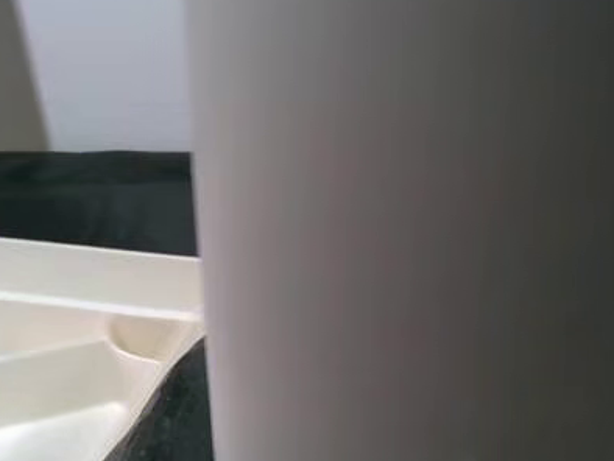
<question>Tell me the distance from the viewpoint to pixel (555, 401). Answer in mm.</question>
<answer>approximately 51 millimetres</answer>
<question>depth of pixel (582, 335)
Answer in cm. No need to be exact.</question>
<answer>approximately 5 centimetres</answer>
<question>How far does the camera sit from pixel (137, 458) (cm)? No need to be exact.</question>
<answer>approximately 6 centimetres</answer>
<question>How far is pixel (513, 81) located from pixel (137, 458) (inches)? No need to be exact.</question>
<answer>approximately 2 inches</answer>
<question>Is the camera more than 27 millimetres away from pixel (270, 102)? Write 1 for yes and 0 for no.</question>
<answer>1</answer>
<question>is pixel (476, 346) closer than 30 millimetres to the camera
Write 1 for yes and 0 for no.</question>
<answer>0</answer>
